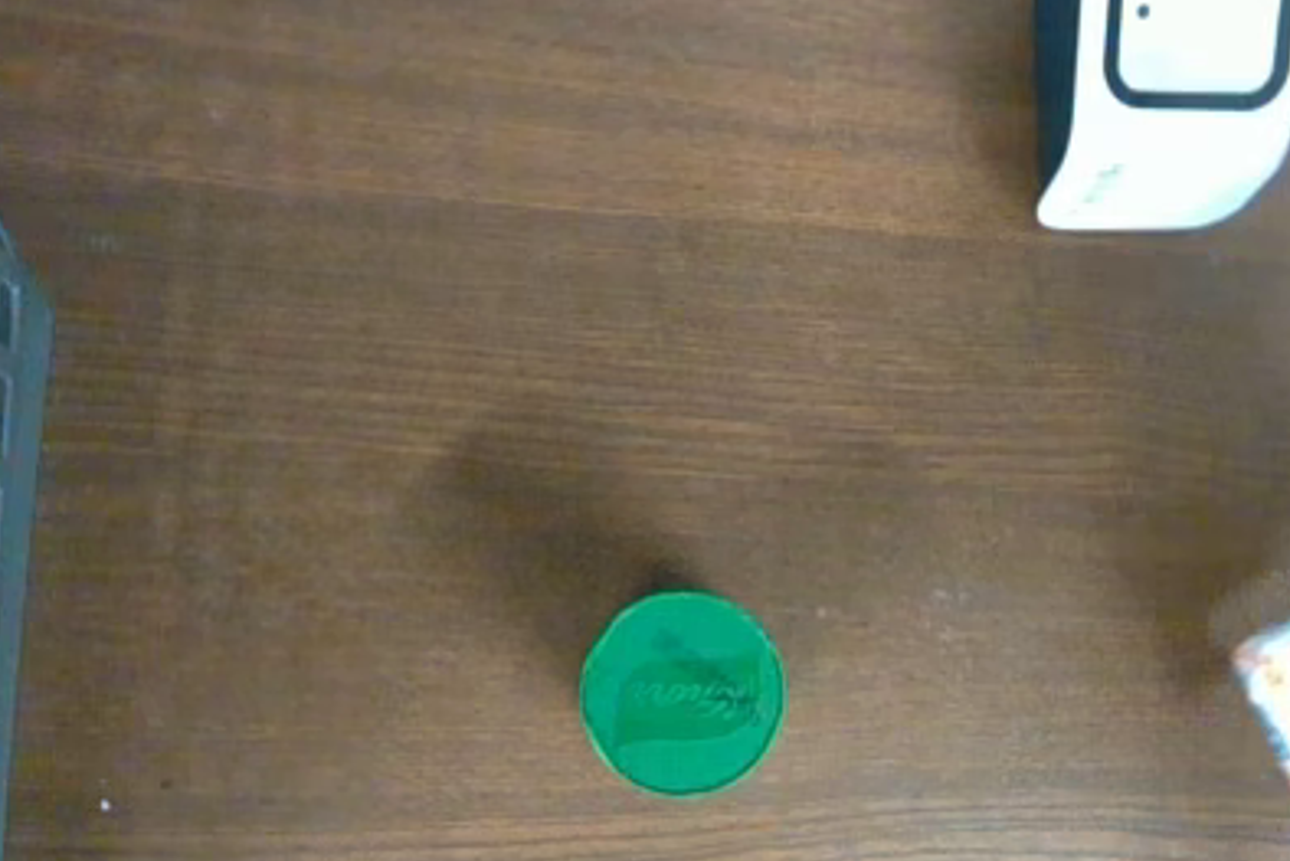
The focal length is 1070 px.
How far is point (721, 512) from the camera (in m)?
0.43
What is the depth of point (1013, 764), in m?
0.44
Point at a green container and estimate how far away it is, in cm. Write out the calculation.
Position in the image: (682, 692)
Edges: (581, 694), (784, 694)
Size in pixels = 784 − 581 = 203 px
Actual size ≈ 6.5 cm
Distance from the camera = focal length × actual size / size in pixels = 1070 × 6.5 / 203 = 34.3 cm
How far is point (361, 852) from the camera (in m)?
0.40
